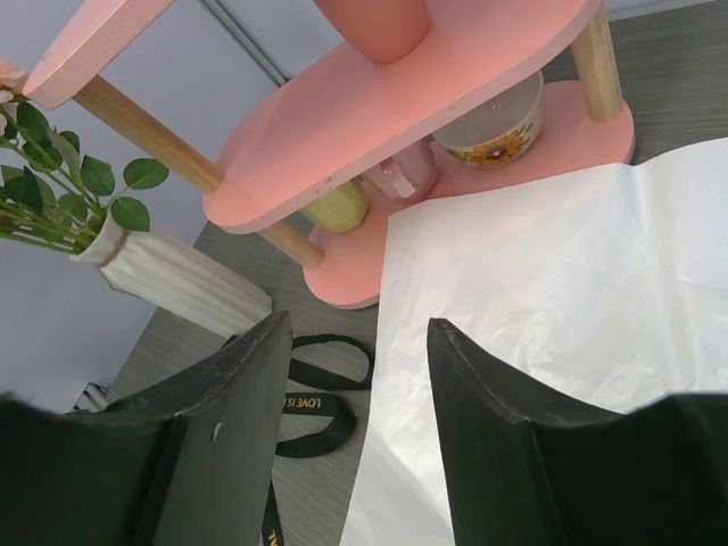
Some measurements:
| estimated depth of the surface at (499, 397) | 7.9 cm |
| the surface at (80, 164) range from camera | 45.9 cm |
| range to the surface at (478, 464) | 8.2 cm |
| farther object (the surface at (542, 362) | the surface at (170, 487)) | the surface at (542, 362) |
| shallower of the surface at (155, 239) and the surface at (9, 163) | the surface at (155, 239) |
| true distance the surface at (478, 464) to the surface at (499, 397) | 1.4 cm |
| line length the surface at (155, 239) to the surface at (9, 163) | 38.0 cm |
